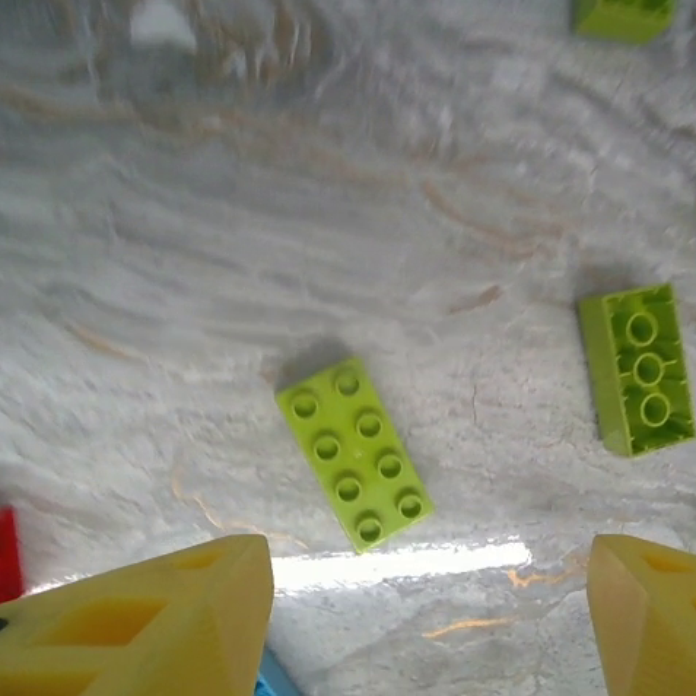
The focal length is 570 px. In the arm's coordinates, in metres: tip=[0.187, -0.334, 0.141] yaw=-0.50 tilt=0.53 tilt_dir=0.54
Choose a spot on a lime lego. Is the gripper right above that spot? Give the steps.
Lime lego: at (356, 453)
Going straight down, the gripper lands at: (340, 454)
Offset right in the picture ≈ 0.006 m
Offset up in the picture ≈ 0.000 m
Picture right, in the arm's axes = (cos(yaw), sin(yaw)) = (cos(-0.50), sin(-0.50)) = (0.878, -0.479)
Picture up, in the arm's axes = (-sin(yaw), cos(yaw)) = (0.479, 0.878)
Move = offset right · picture right + offset up · picture up = 0.006 · (0.878, -0.479) + 0.000 · (0.479, 0.878) = (0.005, -0.003) m
Target = tip + move = (0.187, -0.334) + (0.005, -0.003) = (0.192, -0.337) m
Length of the move = √(0.005² + (-0.003)²) = 0.006 m
Lined up (within 0.02 m)? 0.006 < 0.02, so yes
